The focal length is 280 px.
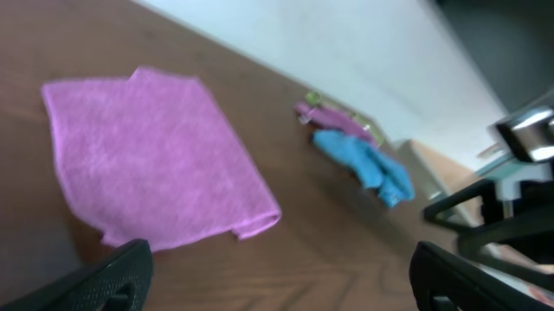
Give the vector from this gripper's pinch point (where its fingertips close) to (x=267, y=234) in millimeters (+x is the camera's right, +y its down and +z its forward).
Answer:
(-14, 64, 254)

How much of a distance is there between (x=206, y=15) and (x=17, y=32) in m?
0.358

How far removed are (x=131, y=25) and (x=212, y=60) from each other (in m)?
0.151

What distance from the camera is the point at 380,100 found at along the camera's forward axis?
3.387 feet

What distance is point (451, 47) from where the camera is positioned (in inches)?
36.91

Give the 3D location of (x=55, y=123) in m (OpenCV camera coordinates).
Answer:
(-0.209, -0.030, 0.260)

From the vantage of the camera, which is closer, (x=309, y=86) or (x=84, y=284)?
(x=84, y=284)

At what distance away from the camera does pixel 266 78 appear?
0.673 meters

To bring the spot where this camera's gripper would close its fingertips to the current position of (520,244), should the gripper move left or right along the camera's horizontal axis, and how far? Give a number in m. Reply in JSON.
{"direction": "right", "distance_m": 0.204}

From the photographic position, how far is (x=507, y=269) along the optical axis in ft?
0.620

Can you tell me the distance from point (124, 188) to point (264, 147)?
0.245 m

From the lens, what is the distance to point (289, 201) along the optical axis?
1.385 ft

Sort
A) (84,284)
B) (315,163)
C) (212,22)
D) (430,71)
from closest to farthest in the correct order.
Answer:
(84,284) → (315,163) → (212,22) → (430,71)

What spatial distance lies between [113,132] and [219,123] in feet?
0.487

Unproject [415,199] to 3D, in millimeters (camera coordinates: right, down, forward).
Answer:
(401, 127, 824)

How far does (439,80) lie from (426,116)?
0.662ft

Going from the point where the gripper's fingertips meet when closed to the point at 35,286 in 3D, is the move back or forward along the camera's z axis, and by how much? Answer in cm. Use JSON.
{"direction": "forward", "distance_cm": 8.8}

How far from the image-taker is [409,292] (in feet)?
1.573

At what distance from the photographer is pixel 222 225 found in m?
0.311

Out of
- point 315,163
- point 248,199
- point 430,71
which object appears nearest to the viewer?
point 248,199

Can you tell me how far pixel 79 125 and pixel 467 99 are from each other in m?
1.443

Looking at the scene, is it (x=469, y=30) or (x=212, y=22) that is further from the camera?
(x=469, y=30)

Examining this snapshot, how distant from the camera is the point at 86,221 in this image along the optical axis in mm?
227

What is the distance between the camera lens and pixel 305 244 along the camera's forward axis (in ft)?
1.263

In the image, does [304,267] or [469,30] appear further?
[469,30]

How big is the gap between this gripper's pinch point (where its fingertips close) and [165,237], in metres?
0.201

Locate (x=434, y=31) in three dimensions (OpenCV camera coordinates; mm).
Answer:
(484, -387, 863)
